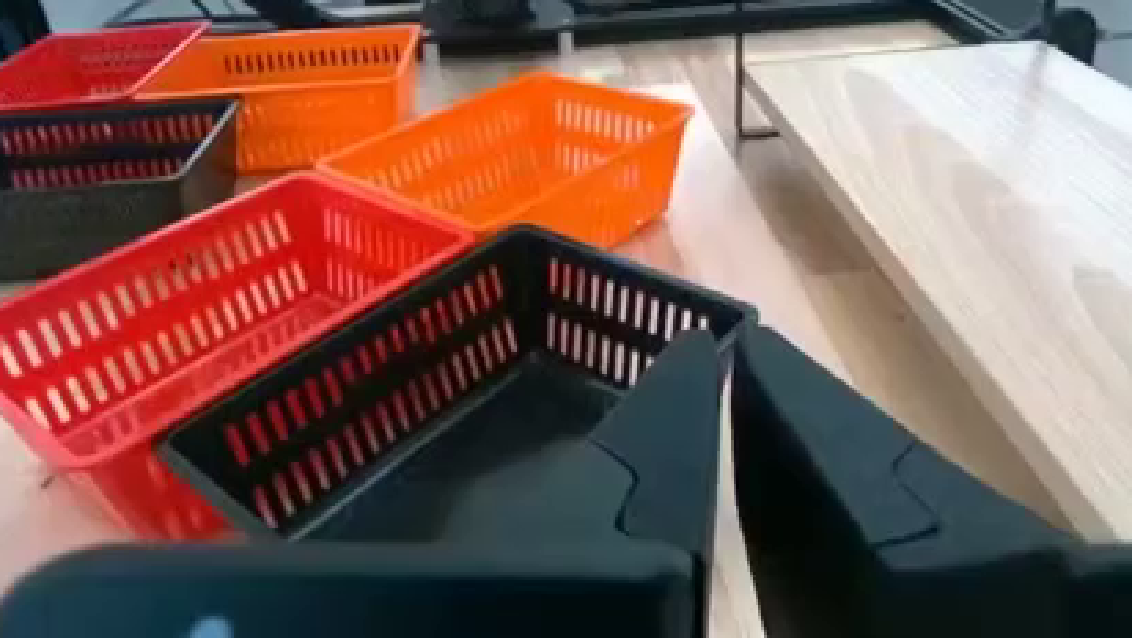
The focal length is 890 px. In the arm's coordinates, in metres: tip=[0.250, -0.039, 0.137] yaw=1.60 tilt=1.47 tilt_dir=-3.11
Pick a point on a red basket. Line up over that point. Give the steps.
Red basket: at (108, 350)
Going straight down, the gripper lands: below the picture
Error right in the picture ≈ -0.228 m
Error up in the picture ≈ 0.200 m
Picture right, in the arm's axes = (cos(yaw), sin(yaw)) = (cos(1.60), sin(1.60)) = (-0.029, 1.000)
Picture up, in the arm's axes = (-sin(yaw), cos(yaw)) = (-1.000, -0.029)
Move = error right × picture right + error up × picture up = -0.228 × (-0.029, 1.000) + 0.200 × (-1.000, -0.029) = (-0.193, -0.234) m
Goal = tip + move = (0.250, -0.039) + (-0.193, -0.234) = (0.057, -0.273) m
Length of the move = √((-0.193)² + (-0.234)²) = 0.303 m
Lined up before the move (within 0.02 m)? 0.303 ≥ 0.02, so no
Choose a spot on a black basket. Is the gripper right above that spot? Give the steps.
Black basket: at (20, 193)
Going straight down, the gripper lands: below the picture
Error right in the picture ≈ -0.313 m
Error up in the picture ≈ 0.291 m
Picture right, in the arm's axes = (cos(yaw), sin(yaw)) = (cos(1.60), sin(1.60)) = (-0.029, 1.000)
Picture up, in the arm's axes = (-sin(yaw), cos(yaw)) = (-1.000, -0.029)
Move = error right × picture right + error up × picture up = -0.313 × (-0.029, 1.000) + 0.291 × (-1.000, -0.029) = (-0.282, -0.321) m
Goal = tip + move = (0.250, -0.039) + (-0.282, -0.321) = (-0.032, -0.360) m
Length of the move = √((-0.282)² + (-0.321)²) = 0.427 m
Lined up (within 0.02 m)? 0.427 ≥ 0.02, so no
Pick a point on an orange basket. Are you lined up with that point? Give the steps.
Orange basket: at (548, 152)
Going straight down, the gripper lands: below the picture
Error right in the picture ≈ -0.074 m
Error up in the picture ≈ 0.420 m
Picture right, in the arm's axes = (cos(yaw), sin(yaw)) = (cos(1.60), sin(1.60)) = (-0.029, 1.000)
Picture up, in the arm's axes = (-sin(yaw), cos(yaw)) = (-1.000, -0.029)
Move = error right × picture right + error up × picture up = -0.074 × (-0.029, 1.000) + 0.420 × (-1.000, -0.029) = (-0.418, -0.086) m
Goal = tip + move = (0.250, -0.039) + (-0.418, -0.086) = (-0.168, -0.125) m
Length of the move = √((-0.418)² + (-0.086)²) = 0.427 m
Lined up (within 0.02 m)? 0.427 ≥ 0.02, so no
